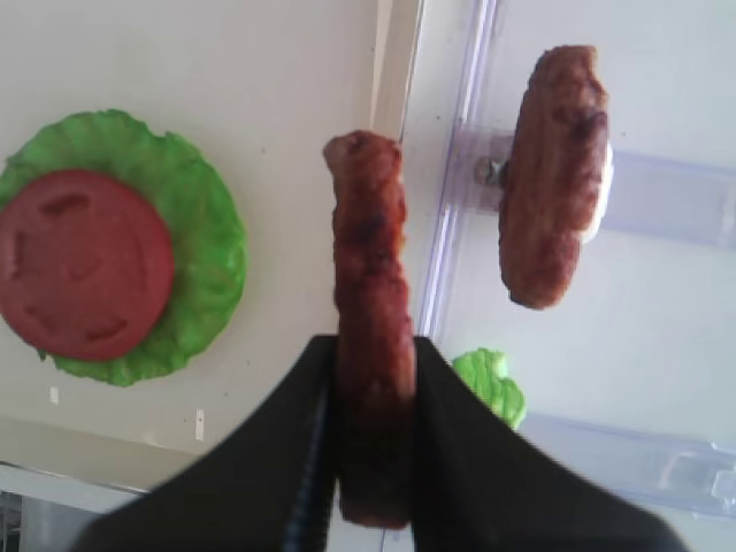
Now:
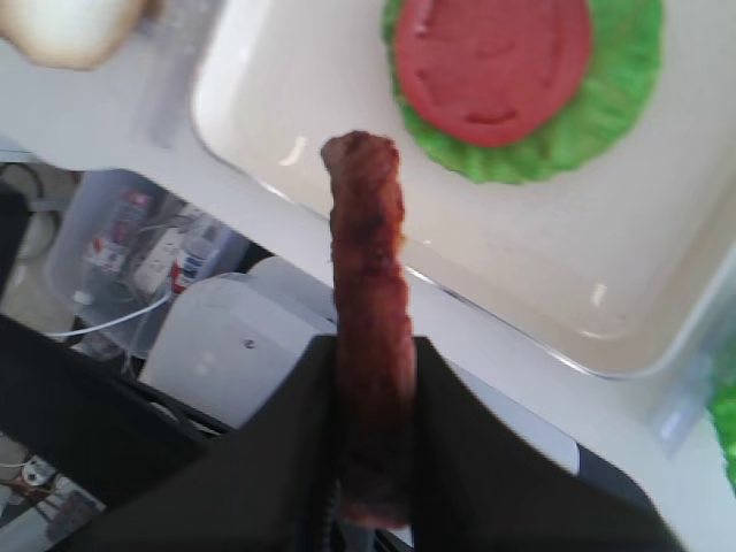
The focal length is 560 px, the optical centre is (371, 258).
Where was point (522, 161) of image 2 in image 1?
[158, 354]
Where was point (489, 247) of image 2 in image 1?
[185, 426]
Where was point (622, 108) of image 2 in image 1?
[225, 283]
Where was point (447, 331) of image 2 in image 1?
hidden
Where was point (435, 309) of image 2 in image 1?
hidden
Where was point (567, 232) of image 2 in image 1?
[247, 391]
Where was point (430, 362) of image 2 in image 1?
on the gripper
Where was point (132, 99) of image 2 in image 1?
out of view
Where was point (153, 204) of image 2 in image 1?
hidden
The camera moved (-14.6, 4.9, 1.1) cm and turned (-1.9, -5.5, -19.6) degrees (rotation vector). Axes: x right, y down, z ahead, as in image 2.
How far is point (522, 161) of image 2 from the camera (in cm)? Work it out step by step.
In image 1: (158, 354)
Lens distortion: small
Without the rotation = (158, 354) rotated by (1.9, 5.5, 19.6) degrees = (201, 267)
Disparity in x = 201 − 522 = -321 px
Pixels from centre = 201 − 371 = -170 px
Depth = (focal length × move right − pixels from centre × move ahead) ÷ disparity = (560 × (-14.6) − (-170) × 1.1) ÷ (-321) = (-8176 − (-187)) ÷ (-321) = -7989 ÷ (-321) = 24.9 cm
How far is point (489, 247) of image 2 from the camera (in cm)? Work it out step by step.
In image 1: (185, 426)
Lens distortion: small
Without the rotation = (185, 426) rotated by (1.9, 5.5, 19.6) degrees = (203, 341)
Disparity in x = 203 − 489 = -286 px
Pixels from centre = 203 − 371 = -168 px
Depth = (focal length × move right − pixels from centre × move ahead) ÷ disparity = (560 × (-14.6) − (-168) × 1.1) ÷ (-286) = (-8176 − (-184.8)) ÷ (-286) = -7991.2 ÷ (-286) = 27.9 cm
